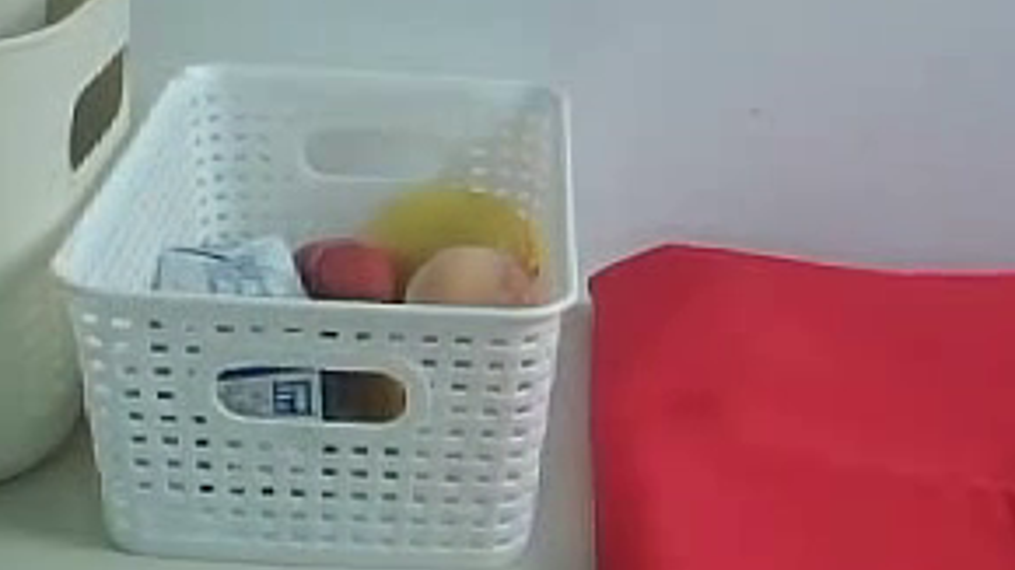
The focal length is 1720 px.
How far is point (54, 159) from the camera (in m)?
0.51
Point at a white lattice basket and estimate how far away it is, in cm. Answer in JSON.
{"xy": [295, 152], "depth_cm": 66.2}
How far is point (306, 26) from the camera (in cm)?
65.6
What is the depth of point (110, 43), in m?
0.54
